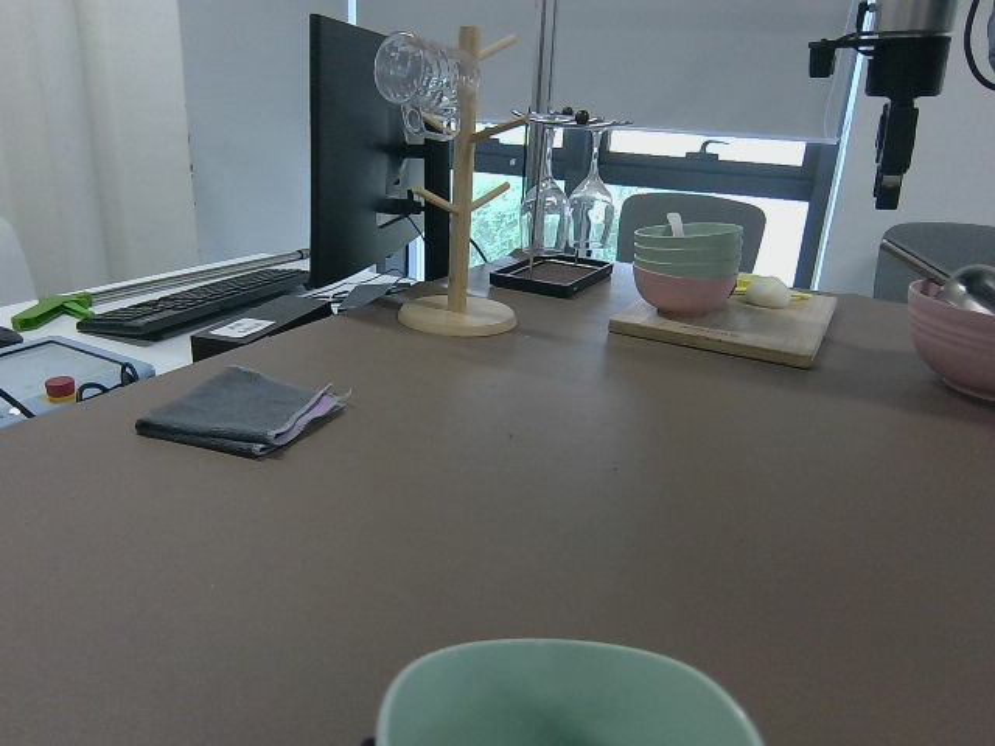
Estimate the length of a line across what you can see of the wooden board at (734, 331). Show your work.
Real size ~ 25.9 cm
Opposite edges: (613, 331), (824, 331)
Size in the image = 824 - 613 = 211 px
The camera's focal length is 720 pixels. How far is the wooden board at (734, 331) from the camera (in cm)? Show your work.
Distance = focal length * real size / size in the image = 720 * 25.9 / 211 = 88.4 cm
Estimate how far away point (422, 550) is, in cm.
43.9
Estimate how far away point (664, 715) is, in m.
0.190
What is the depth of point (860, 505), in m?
0.518
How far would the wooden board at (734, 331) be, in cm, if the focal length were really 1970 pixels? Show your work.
Distance = focal length * real size / size in the image = 1970 * 25.9 / 211 = 241.8 cm
